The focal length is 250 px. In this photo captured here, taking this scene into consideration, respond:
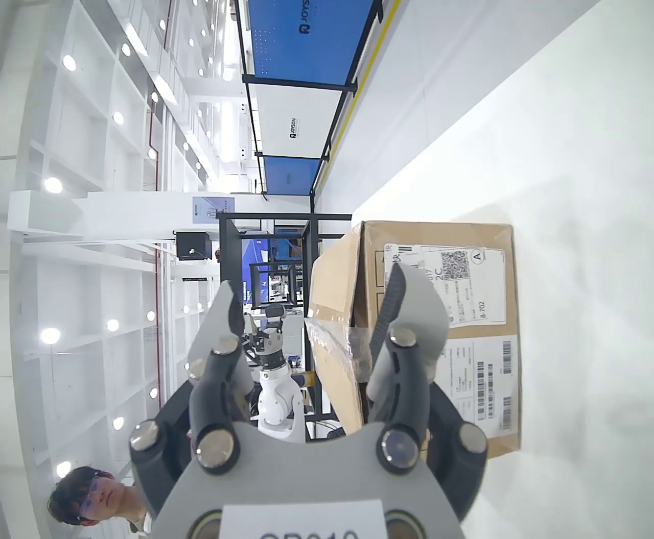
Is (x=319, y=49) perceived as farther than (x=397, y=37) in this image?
Yes

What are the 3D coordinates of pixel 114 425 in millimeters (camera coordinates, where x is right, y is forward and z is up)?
(-3167, 3699, -2417)

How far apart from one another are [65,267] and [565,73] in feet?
15.65

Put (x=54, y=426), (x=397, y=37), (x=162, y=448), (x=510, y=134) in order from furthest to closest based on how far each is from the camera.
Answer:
(x=54, y=426)
(x=397, y=37)
(x=510, y=134)
(x=162, y=448)

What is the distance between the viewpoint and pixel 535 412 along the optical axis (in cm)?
22.1

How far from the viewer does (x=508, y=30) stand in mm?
830

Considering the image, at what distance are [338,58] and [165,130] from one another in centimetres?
382.1

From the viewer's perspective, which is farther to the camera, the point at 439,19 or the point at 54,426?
the point at 54,426

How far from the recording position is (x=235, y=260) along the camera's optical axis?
3.170ft

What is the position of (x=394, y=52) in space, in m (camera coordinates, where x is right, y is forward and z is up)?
(0.573, 1.740, 1.642)

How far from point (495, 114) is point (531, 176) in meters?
0.09

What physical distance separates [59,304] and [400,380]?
182.70 inches

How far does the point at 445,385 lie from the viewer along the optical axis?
222mm

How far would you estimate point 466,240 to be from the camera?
0.23 metres

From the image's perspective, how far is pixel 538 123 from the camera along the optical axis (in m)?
0.20

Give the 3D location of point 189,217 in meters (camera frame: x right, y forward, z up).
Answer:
(-1.716, 3.270, 0.694)

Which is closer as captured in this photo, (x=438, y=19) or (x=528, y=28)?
(x=528, y=28)

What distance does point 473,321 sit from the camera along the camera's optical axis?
22.9 centimetres

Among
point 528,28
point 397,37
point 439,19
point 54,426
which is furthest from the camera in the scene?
point 54,426

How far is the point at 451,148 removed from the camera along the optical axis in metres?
0.32

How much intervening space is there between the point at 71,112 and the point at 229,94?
113.93 inches

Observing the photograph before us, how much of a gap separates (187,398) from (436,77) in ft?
5.91

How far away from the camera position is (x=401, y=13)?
1.57 metres
